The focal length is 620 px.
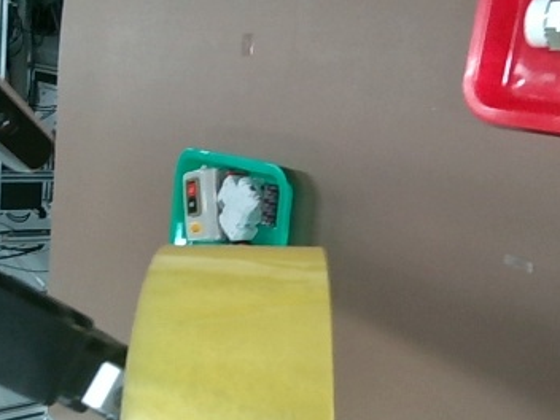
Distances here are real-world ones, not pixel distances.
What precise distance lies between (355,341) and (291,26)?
1.305 ft

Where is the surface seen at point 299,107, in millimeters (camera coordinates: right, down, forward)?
(25, -128, 776)

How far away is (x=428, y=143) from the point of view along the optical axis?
2.051ft

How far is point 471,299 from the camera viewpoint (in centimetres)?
58.8

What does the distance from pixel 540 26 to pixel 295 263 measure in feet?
1.343

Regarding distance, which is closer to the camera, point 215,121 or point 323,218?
point 323,218

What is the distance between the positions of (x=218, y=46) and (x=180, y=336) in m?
0.816

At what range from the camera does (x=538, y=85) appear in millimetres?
531

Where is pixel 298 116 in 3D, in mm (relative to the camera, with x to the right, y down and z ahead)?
(23, -116, 778)

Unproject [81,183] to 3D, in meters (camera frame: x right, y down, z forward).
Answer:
(-0.424, -0.056, 1.316)

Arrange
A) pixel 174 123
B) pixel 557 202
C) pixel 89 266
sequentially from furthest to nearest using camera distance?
pixel 89 266, pixel 174 123, pixel 557 202

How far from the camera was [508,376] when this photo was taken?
0.559 meters

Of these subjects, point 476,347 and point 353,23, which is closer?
point 476,347

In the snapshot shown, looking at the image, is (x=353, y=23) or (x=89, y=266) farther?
(x=89, y=266)

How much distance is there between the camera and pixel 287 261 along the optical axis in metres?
0.163

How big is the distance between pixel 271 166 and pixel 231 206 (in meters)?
0.089

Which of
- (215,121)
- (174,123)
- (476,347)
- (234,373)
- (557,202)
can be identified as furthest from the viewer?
(174,123)

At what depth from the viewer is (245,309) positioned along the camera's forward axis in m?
0.148

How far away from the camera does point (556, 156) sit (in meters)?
0.524

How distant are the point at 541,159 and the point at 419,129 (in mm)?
136

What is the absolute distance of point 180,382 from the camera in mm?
139

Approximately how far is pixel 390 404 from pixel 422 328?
0.330ft

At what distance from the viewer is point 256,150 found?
2.767ft
